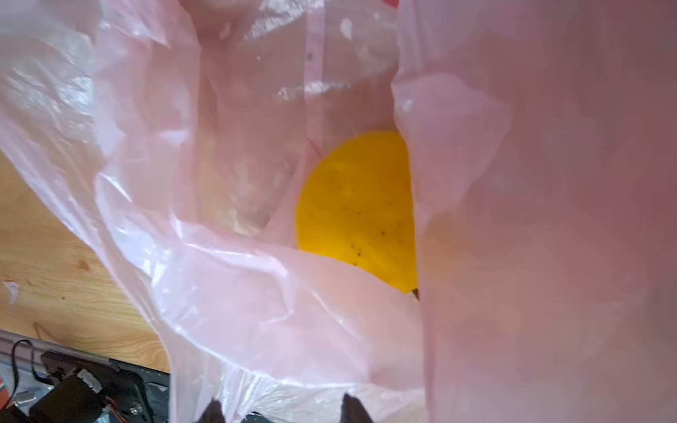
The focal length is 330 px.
### Does the surface at (167, 395) or the surface at (372, 225) sit farther from the camera?
The surface at (167, 395).

### What is the true 3D distance from the surface at (49, 87) to the surface at (372, 225), in inches? Roughly is fine. Spell it out.
Seven inches.

### What's the camera depth reading for the surface at (263, 81), in inches? Roughly is fine. Spell it out.
Seven inches.

### Distance from camera to the surface at (48, 319) minus distance to the surface at (49, 87): what is it, in inches? Roughly is fine. Spell it out.
Nine inches.

### hey which is further back, the surface at (121, 398) or the surface at (33, 97)
The surface at (121, 398).

